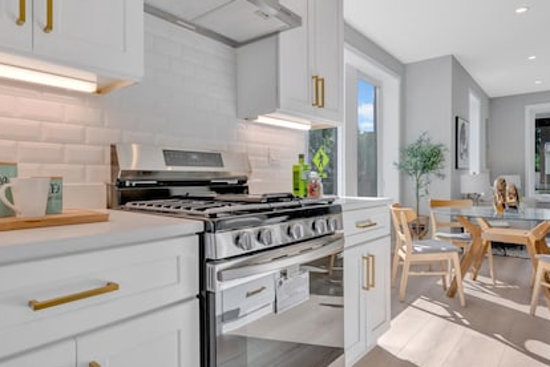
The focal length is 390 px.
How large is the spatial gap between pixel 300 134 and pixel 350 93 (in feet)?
6.15

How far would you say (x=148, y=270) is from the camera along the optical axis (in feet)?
3.37

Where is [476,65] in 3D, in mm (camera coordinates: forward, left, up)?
(6021, -3038, 1785)

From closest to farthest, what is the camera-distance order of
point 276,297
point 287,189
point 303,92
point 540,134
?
1. point 276,297
2. point 303,92
3. point 287,189
4. point 540,134

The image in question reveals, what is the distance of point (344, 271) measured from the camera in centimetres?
195

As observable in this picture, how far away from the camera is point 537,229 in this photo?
3.25m

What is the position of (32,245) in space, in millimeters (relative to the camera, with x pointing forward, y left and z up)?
(792, 506, -129)

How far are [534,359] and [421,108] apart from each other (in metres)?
4.02

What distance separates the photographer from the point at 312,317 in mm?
1586

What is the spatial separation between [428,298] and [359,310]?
149cm

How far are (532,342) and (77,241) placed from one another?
276cm

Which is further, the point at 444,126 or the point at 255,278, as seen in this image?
the point at 444,126

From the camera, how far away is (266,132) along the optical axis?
251cm

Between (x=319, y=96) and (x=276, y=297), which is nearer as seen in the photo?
(x=276, y=297)

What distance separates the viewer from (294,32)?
7.15ft

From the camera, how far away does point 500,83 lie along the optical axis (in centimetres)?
715

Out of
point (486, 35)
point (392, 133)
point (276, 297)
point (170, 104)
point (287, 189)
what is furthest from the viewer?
point (392, 133)

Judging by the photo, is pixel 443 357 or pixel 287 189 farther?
pixel 287 189

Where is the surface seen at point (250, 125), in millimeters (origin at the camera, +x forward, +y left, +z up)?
(2378, 155, 355)

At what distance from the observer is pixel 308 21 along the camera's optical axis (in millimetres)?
2284

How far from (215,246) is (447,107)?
511 cm

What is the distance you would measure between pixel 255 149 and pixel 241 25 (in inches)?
29.4

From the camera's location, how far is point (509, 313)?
3.03 meters
